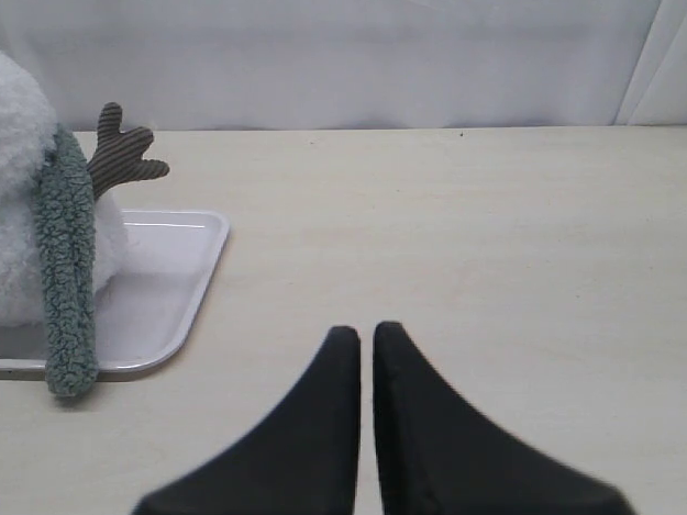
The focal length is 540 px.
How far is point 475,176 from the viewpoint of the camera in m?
0.59

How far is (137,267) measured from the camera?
1.485 ft

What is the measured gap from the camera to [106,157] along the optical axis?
0.36 m

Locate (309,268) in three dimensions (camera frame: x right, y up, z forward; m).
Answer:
(-0.028, -0.009, 0.452)

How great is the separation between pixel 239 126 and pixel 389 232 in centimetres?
31.0

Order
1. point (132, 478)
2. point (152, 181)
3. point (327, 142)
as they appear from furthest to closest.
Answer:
point (327, 142) → point (152, 181) → point (132, 478)

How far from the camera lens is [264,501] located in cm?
5.5

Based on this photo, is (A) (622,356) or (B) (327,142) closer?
(A) (622,356)

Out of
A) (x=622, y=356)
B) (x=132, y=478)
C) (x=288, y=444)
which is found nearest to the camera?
(x=288, y=444)

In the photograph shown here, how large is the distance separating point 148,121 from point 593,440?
616 mm

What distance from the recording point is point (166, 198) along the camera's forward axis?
1.796 feet

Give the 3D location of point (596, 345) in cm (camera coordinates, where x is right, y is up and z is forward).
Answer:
(17.6, -6.1, 38.1)

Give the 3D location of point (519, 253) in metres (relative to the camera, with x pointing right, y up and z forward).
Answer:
(0.153, 0.004, 0.471)

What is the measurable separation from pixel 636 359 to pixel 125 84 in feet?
2.04

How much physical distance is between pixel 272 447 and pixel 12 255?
32.9 centimetres

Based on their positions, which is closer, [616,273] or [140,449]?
[140,449]

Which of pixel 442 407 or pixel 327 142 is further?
pixel 327 142

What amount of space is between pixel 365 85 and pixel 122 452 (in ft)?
1.66

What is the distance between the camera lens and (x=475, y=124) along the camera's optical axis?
2.302 feet

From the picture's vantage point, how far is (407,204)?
53.9 cm

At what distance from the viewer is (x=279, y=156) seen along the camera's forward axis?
0.63m

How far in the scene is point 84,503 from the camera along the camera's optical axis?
290mm

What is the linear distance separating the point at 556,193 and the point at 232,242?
1.083 ft
